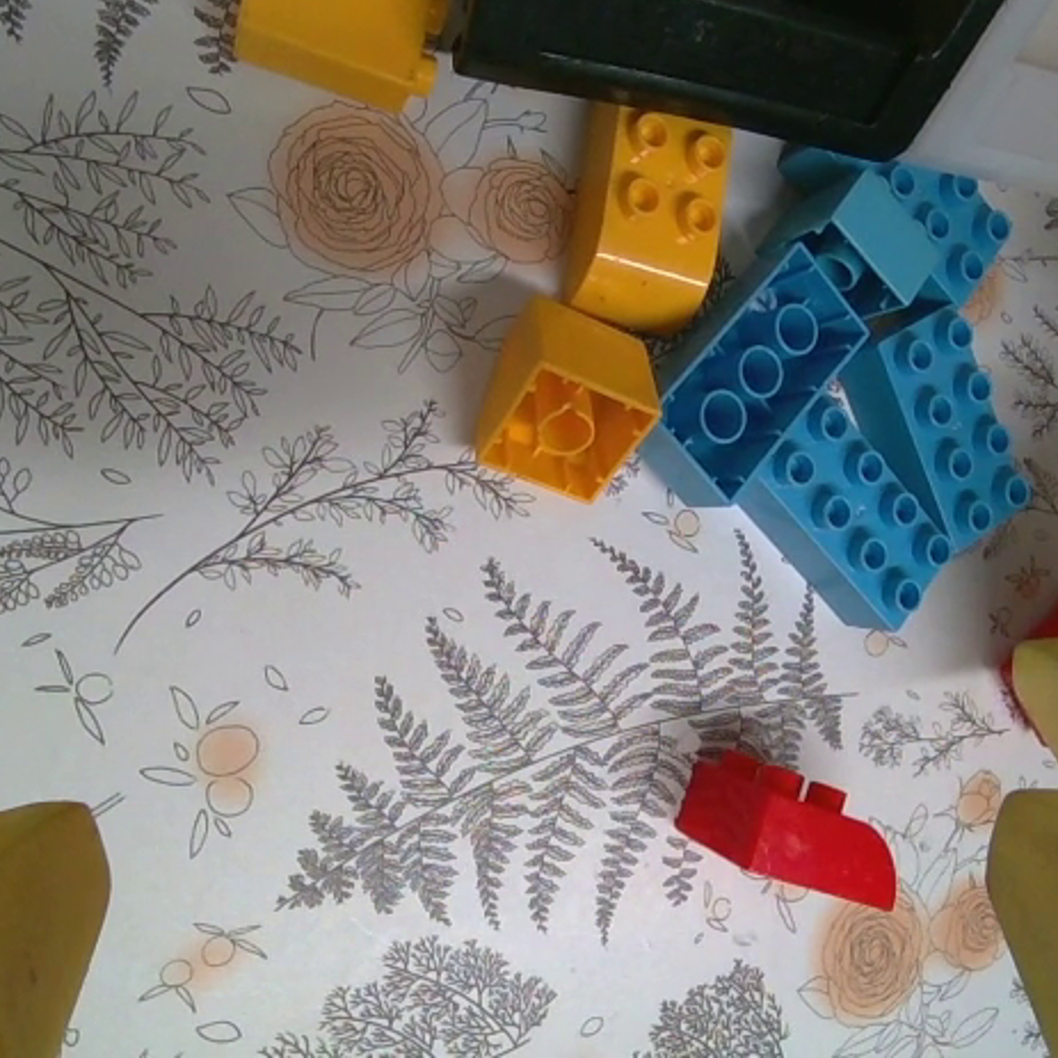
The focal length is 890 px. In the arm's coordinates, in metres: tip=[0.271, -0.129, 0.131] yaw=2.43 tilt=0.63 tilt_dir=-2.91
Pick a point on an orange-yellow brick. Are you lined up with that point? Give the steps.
Orange-yellow brick: pixel (654, 167)
Going straight down, the gripper lands at: (338, 689)
Gap right in the image ≈ 0.072 m
Gap up in the image ≈ 0.122 m
Image right, in the arm's axes = (cos(yaw), sin(yaw)) = (cos(2.43), sin(2.43)) = (-0.757, 0.653)
Image up, in the arm's axes = (-sin(yaw), cos(yaw)) = (-0.653, -0.757)
Move = gap right × image right + gap up × image up = 0.072 × (-0.757, 0.653) + 0.122 × (-0.653, -0.757) = (-0.134, -0.045) m
Target = tip + move = (0.271, -0.129) + (-0.134, -0.045) = (0.137, -0.174) m
Distance to move = √((-0.134)² + (-0.045)²) = 0.141 m
Lined up (within 0.02 m)? 0.141 ≥ 0.02, so no
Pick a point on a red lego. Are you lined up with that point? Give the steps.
Red lego: pixel (746, 812)
Going straight down, the gripper lands at: (338, 689)
Gap right in the image ≈ 0.093 m
Gap up in the image ≈ -0.033 m
Image right, in the arm's axes = (cos(yaw), sin(yaw)) = (cos(2.43), sin(2.43)) = (-0.757, 0.653)
Image up, in the arm's axes = (-sin(yaw), cos(yaw)) = (-0.653, -0.757)
Move = gap right × image right + gap up × image up = 0.093 × (-0.757, 0.653) + (-0.033) × (-0.653, -0.757) = (-0.049, 0.086) m
Target = tip + move = (0.271, -0.129) + (-0.049, 0.086) = (0.222, -0.043) m
Distance to move = √((-0.049)² + 0.086²) = 0.099 m
Lined up (within 0.02 m)? 0.099 ≥ 0.02, so no
